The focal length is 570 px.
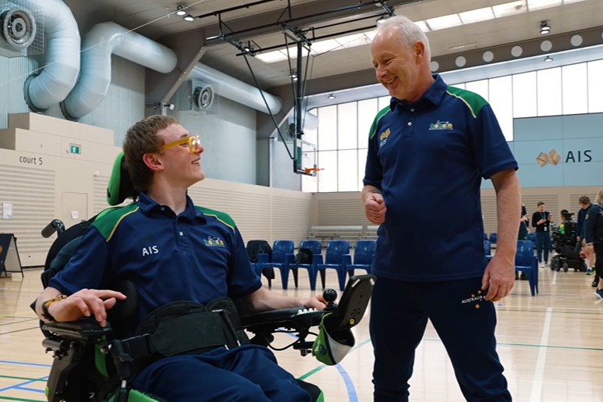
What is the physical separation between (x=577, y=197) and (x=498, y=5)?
8.66m

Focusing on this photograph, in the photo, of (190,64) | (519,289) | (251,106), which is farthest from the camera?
(251,106)

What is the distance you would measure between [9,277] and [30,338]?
6178 mm

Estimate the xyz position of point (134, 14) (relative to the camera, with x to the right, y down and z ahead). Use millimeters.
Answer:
(-4238, -4734, 14414)

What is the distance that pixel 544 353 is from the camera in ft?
14.3

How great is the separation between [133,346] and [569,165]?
22.2 meters

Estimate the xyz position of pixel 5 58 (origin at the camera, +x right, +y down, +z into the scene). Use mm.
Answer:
(-6249, -3001, 12000)

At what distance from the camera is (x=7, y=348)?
4.54m

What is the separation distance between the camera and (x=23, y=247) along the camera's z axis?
11664mm

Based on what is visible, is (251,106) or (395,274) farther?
(251,106)

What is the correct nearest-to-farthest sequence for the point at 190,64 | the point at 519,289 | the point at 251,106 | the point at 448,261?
the point at 448,261, the point at 519,289, the point at 190,64, the point at 251,106

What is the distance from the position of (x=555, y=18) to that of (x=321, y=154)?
34.1ft

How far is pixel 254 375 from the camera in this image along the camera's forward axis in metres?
1.61

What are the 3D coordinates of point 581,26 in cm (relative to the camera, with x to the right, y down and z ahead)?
(909, -564, 1842)

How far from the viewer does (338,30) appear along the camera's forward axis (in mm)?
16219

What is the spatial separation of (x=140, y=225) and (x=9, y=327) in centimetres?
452

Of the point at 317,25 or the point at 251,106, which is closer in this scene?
the point at 317,25

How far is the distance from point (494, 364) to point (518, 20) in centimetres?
1756

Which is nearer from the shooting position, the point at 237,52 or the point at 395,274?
the point at 395,274

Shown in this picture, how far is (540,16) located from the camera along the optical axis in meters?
17.1

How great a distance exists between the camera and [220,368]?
1664 millimetres

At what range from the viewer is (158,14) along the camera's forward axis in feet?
47.8

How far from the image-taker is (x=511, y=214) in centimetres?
188
